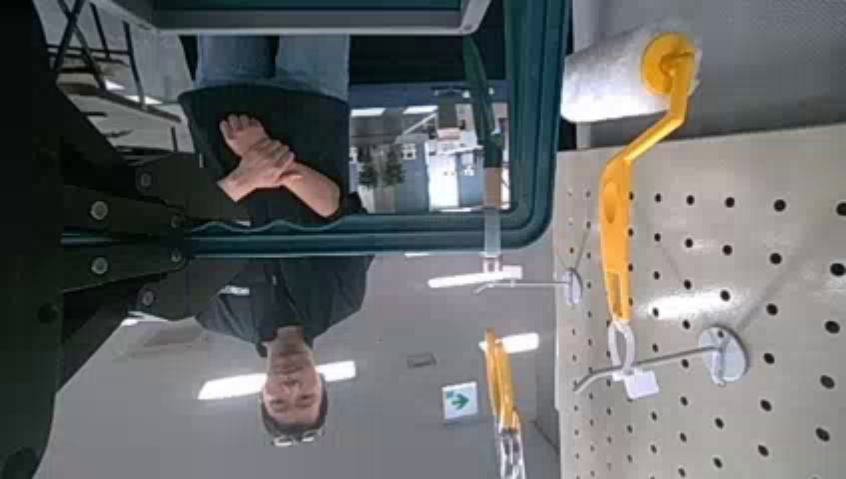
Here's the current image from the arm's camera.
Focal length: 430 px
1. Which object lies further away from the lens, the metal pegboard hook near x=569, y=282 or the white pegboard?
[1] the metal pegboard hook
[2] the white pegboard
1
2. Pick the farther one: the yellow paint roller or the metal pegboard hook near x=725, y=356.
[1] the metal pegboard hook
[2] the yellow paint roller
1
